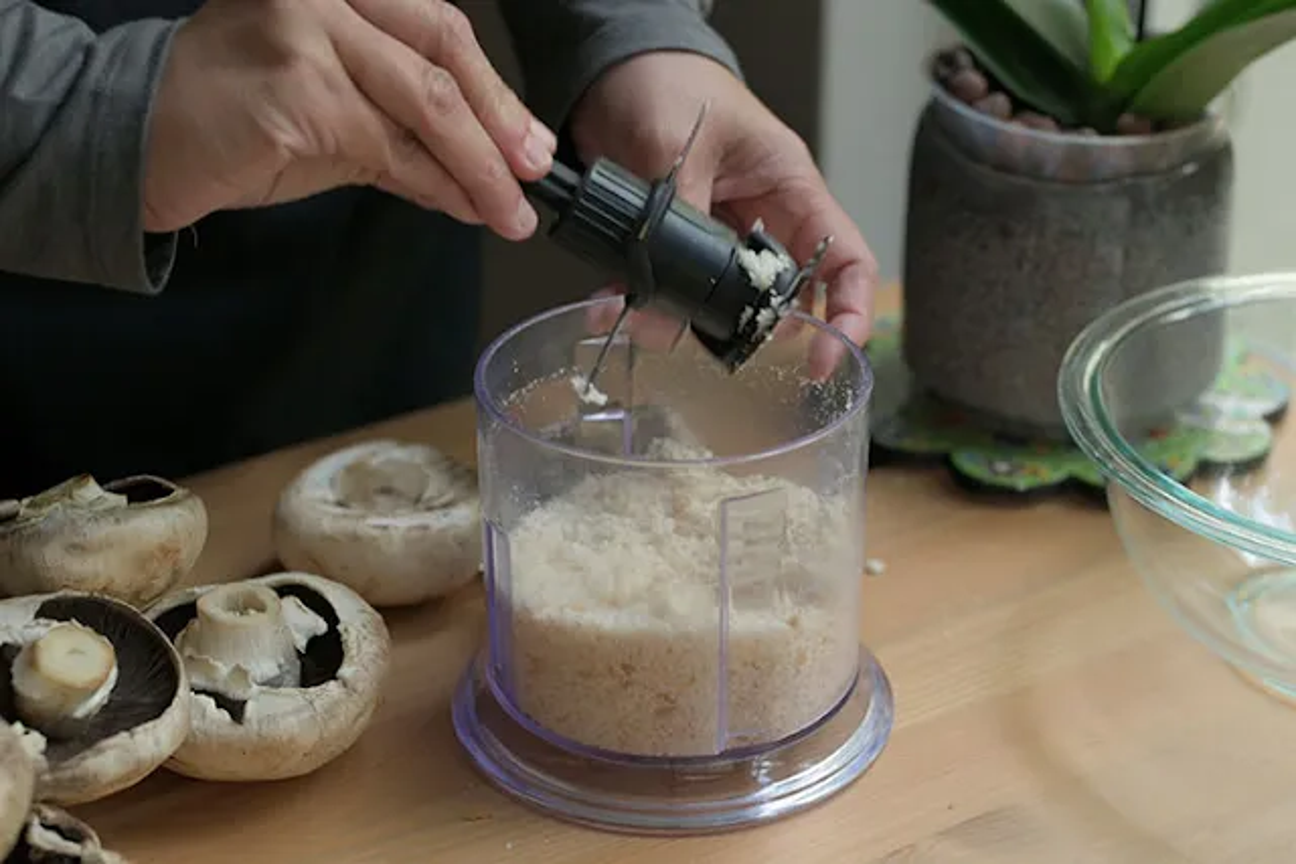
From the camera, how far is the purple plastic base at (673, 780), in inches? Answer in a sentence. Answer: The purple plastic base at (673, 780) has a depth from the camera of 32.2 inches.
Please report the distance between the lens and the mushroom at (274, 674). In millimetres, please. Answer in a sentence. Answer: In camera coordinates, the mushroom at (274, 674) has a depth of 808 millimetres.
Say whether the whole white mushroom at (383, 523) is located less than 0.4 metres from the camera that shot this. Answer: no
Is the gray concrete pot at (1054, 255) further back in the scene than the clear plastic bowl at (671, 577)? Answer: yes
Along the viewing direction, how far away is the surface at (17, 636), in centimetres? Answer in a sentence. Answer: In this image, the depth of the surface at (17, 636) is roughly 77.0 centimetres.
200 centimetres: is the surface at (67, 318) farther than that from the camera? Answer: no
